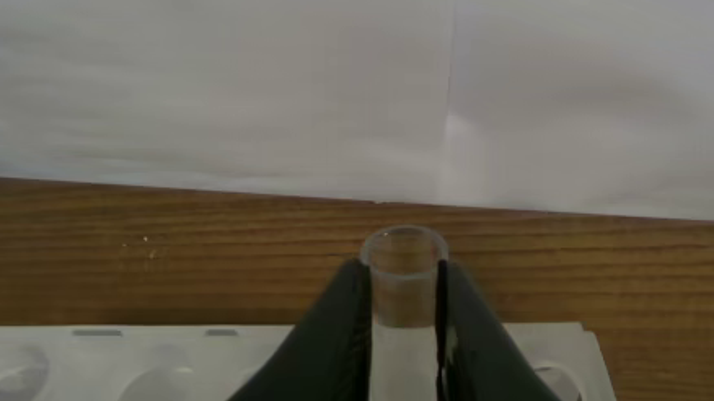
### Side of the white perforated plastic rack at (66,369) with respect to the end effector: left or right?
Left

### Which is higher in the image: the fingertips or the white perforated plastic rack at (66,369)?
The fingertips

